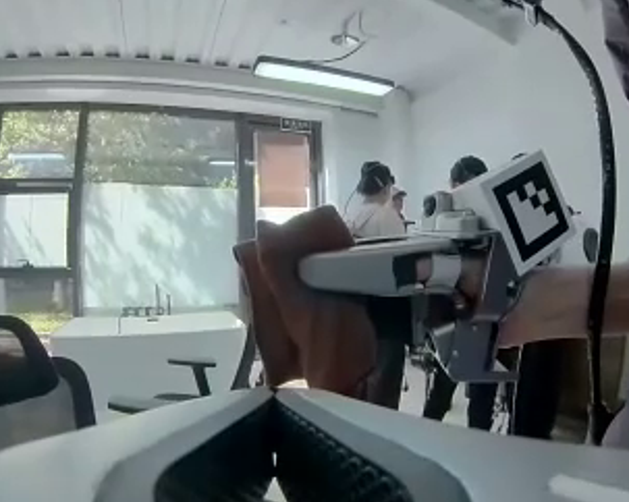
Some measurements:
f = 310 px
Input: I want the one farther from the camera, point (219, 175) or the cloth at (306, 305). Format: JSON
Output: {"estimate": "point (219, 175)"}
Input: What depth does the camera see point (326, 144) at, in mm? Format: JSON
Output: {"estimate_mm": 3485}
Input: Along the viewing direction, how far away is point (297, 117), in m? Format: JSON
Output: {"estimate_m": 3.280}
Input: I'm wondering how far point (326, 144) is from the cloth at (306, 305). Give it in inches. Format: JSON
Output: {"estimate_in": 138.4}
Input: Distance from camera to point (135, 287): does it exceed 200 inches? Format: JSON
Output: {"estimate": false}
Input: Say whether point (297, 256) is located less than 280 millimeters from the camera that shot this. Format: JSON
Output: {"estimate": true}
